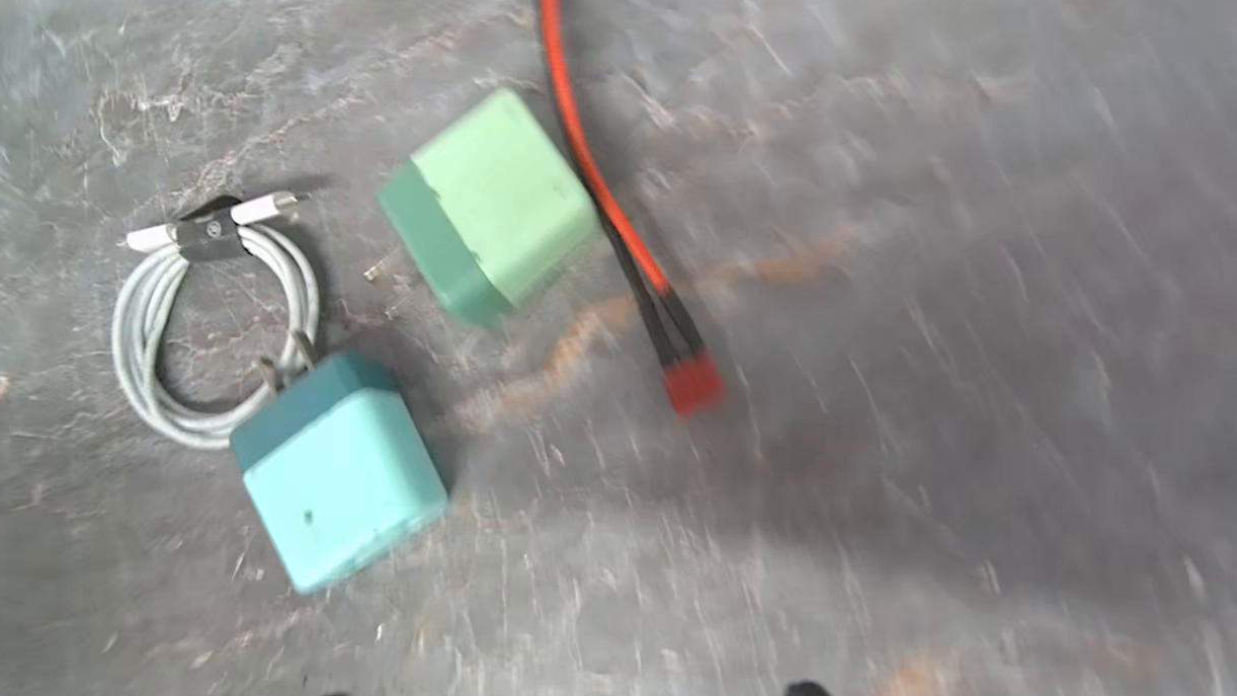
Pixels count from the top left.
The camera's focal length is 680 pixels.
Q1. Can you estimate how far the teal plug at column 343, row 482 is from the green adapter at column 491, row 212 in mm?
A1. Roughly 74 mm.

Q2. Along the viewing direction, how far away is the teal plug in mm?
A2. Roughly 172 mm.

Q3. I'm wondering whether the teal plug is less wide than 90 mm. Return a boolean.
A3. True

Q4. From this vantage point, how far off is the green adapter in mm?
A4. Roughly 173 mm.

